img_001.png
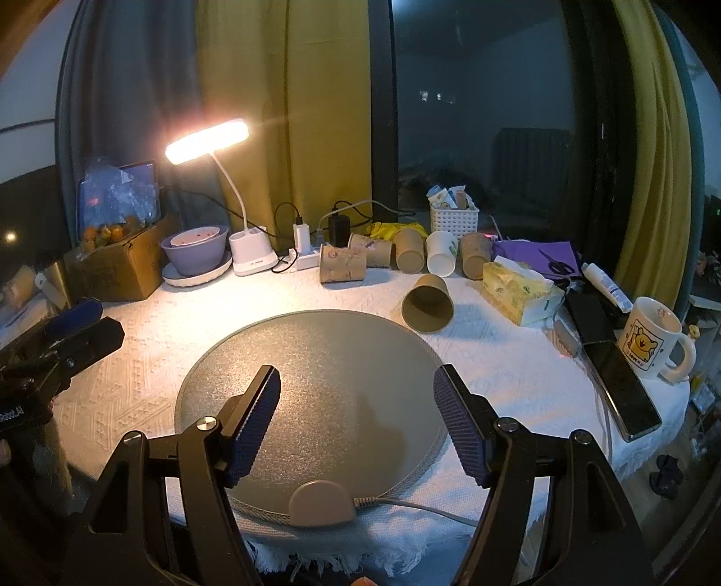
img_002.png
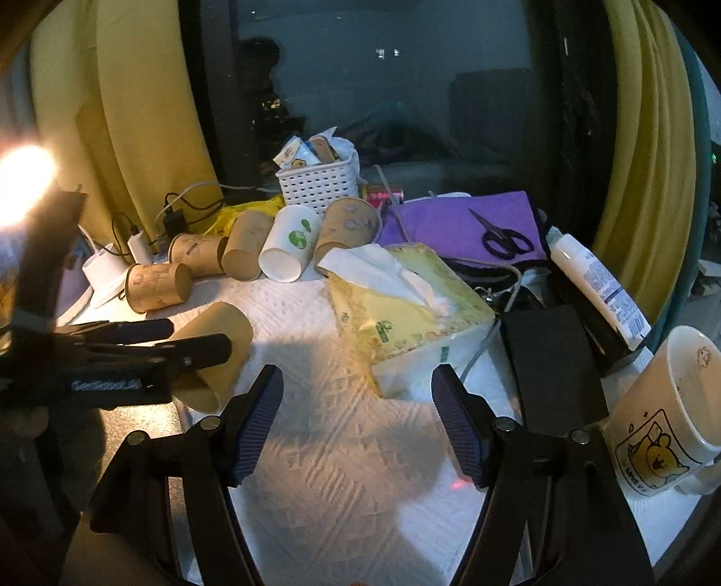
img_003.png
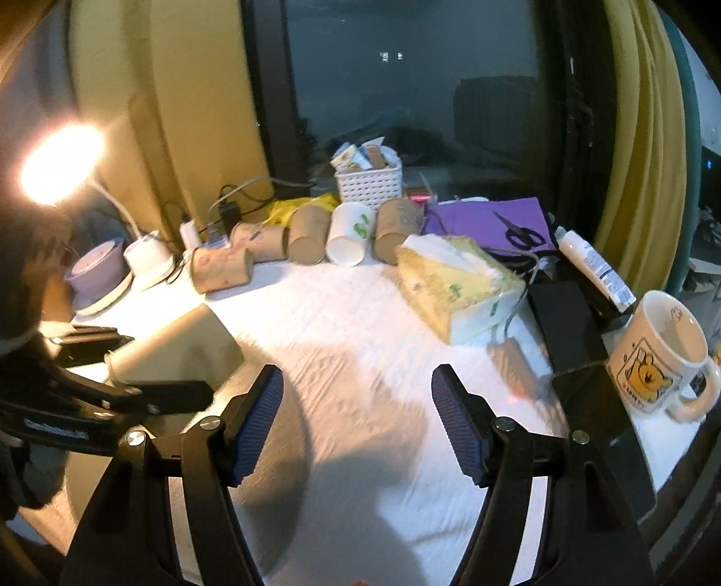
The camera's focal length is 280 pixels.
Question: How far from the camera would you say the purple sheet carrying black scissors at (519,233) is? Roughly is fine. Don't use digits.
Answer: Thirty-four centimetres

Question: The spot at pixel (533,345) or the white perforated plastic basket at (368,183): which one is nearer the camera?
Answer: The spot at pixel (533,345)

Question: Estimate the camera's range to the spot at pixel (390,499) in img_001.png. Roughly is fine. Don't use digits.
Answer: Seventeen centimetres

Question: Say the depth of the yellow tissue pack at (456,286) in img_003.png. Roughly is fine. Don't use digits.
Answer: Twenty-four centimetres

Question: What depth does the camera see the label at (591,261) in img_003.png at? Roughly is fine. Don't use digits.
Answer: Twenty-three centimetres

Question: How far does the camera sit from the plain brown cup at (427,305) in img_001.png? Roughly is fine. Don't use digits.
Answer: Thirty-nine centimetres

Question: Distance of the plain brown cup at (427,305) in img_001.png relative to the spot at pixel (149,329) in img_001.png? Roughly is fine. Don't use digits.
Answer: Forty-six centimetres

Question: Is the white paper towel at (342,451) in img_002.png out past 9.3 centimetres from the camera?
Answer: Yep

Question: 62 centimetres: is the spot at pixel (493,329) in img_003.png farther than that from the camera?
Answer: Nope

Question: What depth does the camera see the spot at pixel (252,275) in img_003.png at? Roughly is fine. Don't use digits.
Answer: Forty-one centimetres

